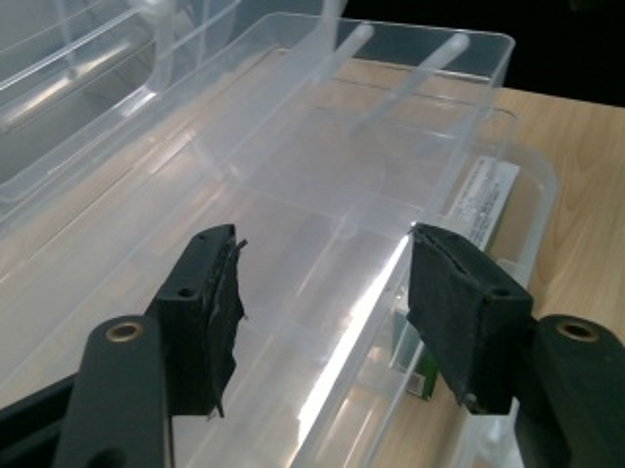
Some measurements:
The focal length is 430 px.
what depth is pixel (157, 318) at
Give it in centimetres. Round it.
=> About 7 centimeters.
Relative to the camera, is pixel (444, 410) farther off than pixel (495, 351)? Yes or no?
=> Yes.
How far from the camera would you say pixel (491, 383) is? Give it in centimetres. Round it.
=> About 8 centimeters.
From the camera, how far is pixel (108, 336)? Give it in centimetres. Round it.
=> About 6 centimeters.
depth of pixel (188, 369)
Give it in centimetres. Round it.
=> About 7 centimeters.
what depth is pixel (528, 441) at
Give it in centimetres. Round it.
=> About 7 centimeters.
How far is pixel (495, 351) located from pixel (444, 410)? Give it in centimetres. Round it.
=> About 23 centimeters.
